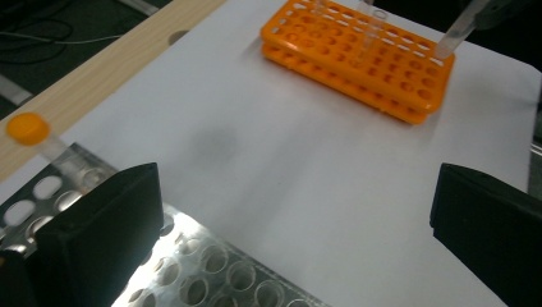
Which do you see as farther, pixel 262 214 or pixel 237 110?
pixel 237 110

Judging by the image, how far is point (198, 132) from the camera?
0.335 metres

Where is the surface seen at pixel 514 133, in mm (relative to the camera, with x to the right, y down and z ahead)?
(327, -27, 370)

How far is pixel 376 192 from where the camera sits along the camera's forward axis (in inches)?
12.37

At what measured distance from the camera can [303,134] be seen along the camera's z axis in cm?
34.5

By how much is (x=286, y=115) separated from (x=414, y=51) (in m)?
0.193

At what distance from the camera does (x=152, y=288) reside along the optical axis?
0.609 feet

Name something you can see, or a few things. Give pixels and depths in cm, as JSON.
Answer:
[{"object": "metal rack", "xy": [211, 269], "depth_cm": 19.4}]

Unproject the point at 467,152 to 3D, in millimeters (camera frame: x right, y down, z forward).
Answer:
(249, -1, 349)

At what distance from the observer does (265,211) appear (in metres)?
0.293

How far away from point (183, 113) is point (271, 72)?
13.6 cm

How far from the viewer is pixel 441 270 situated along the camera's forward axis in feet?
0.909

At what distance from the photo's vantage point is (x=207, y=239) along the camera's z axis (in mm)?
204

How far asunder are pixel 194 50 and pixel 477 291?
44.5 cm

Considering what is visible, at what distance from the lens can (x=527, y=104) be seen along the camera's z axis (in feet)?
1.302

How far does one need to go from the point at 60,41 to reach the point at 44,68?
181mm

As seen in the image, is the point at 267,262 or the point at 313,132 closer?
the point at 267,262
